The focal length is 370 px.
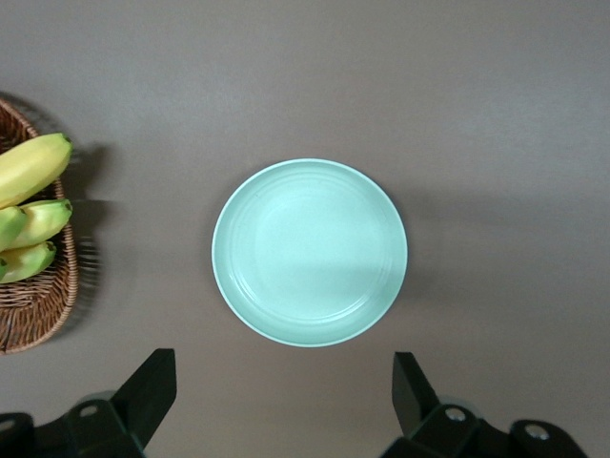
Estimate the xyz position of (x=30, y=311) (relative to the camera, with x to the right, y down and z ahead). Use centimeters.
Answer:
(-31.1, 8.8, 41.0)

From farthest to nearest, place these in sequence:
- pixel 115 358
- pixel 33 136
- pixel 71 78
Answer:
pixel 115 358 → pixel 71 78 → pixel 33 136

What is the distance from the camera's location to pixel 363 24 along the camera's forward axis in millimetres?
351

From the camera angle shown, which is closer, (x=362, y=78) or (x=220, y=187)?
(x=362, y=78)

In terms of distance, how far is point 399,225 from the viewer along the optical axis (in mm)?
370

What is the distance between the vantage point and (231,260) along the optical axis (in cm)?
38.9

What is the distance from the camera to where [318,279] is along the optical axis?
402 mm

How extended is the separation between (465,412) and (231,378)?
0.377m

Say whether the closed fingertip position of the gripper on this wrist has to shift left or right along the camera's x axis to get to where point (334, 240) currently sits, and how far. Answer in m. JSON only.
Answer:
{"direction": "right", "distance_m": 0.038}

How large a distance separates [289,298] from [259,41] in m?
0.263

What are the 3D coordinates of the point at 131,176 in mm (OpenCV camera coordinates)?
(-186, -60, 386)

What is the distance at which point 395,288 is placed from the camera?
38.6 centimetres

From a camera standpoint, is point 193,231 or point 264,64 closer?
point 264,64

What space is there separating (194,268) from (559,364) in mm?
429

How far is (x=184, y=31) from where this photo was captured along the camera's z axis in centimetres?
35.5

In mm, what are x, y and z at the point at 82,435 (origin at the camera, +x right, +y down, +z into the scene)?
(-57, 51, 92)

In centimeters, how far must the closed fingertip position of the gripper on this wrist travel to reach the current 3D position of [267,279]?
24.1

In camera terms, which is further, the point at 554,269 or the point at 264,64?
the point at 554,269

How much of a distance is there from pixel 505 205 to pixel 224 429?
0.416 meters

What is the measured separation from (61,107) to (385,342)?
42.5 centimetres

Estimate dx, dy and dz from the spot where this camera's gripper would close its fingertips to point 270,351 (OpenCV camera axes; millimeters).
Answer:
(-33, 74, 262)

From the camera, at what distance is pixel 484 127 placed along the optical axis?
0.369 metres

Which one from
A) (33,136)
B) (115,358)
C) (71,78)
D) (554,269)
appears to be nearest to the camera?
(33,136)

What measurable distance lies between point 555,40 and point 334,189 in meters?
0.253

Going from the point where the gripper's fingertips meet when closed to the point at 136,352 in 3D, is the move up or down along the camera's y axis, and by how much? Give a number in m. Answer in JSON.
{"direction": "down", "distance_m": 0.078}

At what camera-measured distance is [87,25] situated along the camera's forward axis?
35.5 cm

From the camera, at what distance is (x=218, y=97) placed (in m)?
0.368
